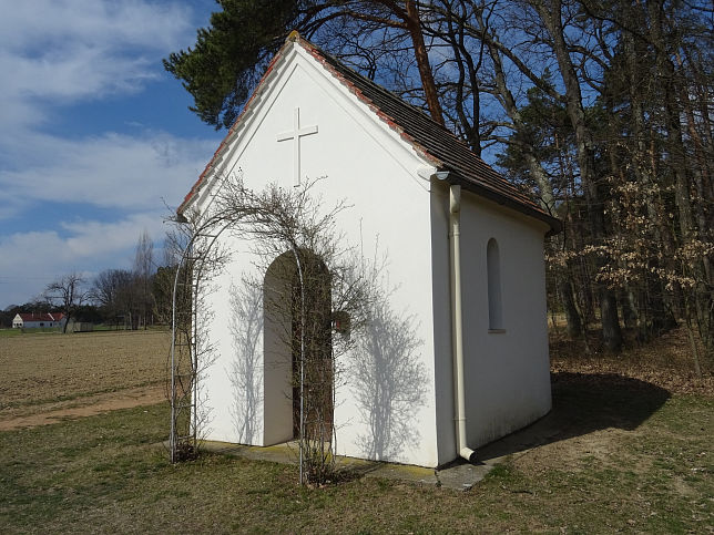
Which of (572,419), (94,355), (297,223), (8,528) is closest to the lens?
(8,528)

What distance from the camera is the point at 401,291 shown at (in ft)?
24.7

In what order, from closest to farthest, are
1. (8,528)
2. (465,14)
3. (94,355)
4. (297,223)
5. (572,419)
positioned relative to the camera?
(8,528)
(297,223)
(572,419)
(465,14)
(94,355)

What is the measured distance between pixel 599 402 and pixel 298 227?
30.0 feet

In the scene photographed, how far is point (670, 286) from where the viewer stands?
13789 millimetres

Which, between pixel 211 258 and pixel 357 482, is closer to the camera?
pixel 357 482

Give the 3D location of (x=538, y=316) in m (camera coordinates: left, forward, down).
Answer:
(-3.76, 11.16, 1.01)

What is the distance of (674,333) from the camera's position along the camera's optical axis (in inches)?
822

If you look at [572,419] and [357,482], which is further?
[572,419]

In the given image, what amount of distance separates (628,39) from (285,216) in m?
14.2

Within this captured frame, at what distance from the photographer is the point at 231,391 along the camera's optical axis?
9.02 m

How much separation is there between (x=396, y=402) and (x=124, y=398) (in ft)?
41.7

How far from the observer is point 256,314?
8844 mm

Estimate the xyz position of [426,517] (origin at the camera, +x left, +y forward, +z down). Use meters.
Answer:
(-0.72, 5.61, 2.61)

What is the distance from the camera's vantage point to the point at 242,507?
20.2ft

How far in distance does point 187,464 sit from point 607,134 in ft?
44.8

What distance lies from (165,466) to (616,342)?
15.9 meters

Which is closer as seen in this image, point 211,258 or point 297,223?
point 297,223

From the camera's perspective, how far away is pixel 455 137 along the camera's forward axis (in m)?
13.0

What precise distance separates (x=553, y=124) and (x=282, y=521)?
61.4 ft

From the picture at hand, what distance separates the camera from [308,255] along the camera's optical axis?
7.18 meters

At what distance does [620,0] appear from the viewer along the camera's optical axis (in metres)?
15.6

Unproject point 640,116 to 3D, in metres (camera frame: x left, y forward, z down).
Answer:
(-7.92, 15.03, -4.22)
